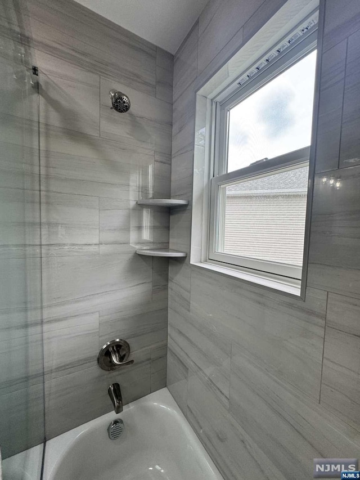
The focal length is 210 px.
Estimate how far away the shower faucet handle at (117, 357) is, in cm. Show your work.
Edges: (97, 360), (130, 348)
True size: about 20.9 cm
Size in the image = sqrt((130 - 97)^2 + (360 - 348)^2) = 35 px
Depth = focal length * true size / size in the image = 210 * 20.9 / 35 = 125.4 cm
